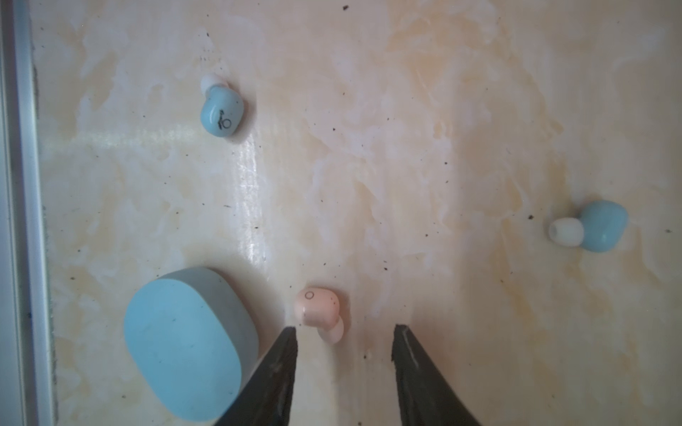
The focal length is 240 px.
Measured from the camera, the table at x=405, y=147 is 11.6 centimetres away.
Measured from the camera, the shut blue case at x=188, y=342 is 9.6 centimetres away.
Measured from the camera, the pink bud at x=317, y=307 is 11.2 centimetres away.
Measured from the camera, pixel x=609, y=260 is 11.3 centimetres away.
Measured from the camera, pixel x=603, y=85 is 11.2 centimetres away.
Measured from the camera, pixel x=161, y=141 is 12.2 centimetres away.
